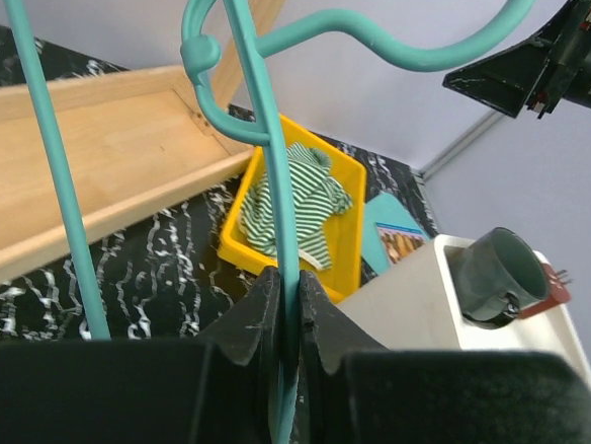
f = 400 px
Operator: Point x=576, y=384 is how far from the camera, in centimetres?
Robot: 3.2 centimetres
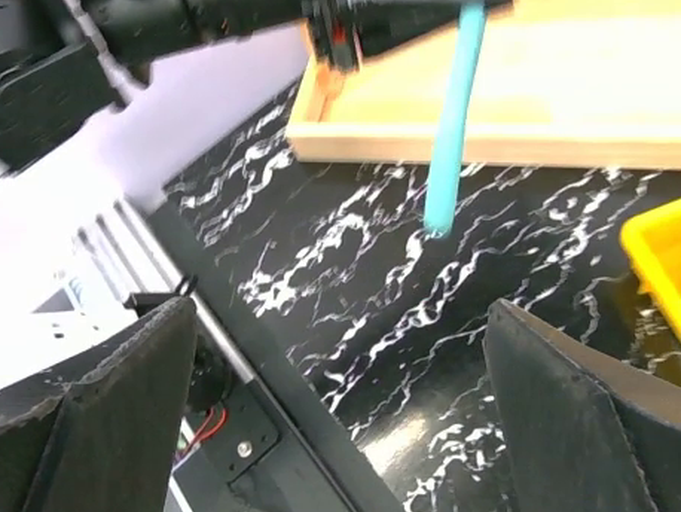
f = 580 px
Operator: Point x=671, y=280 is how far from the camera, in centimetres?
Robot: 53.0 centimetres
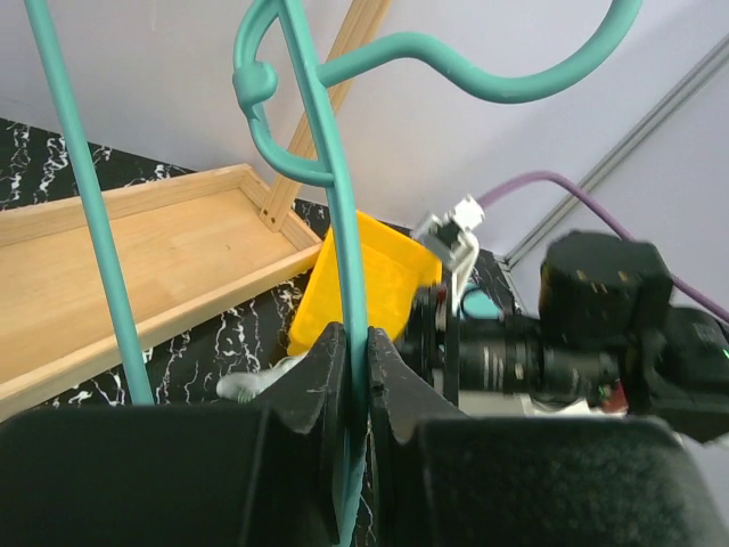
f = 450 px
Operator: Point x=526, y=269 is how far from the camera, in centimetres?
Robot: 119.4 centimetres
